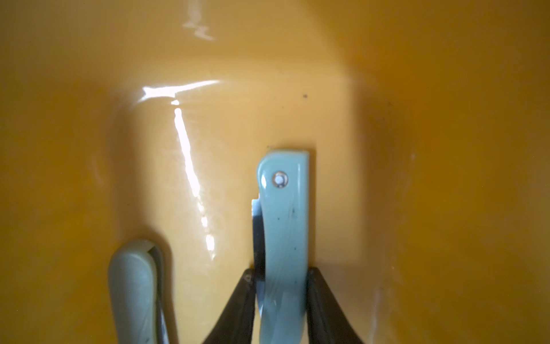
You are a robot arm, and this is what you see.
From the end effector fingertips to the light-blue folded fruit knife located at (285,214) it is 3.7 centimetres.
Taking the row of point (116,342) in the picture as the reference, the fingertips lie above it.
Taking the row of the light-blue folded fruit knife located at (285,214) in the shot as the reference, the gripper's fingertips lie below it.
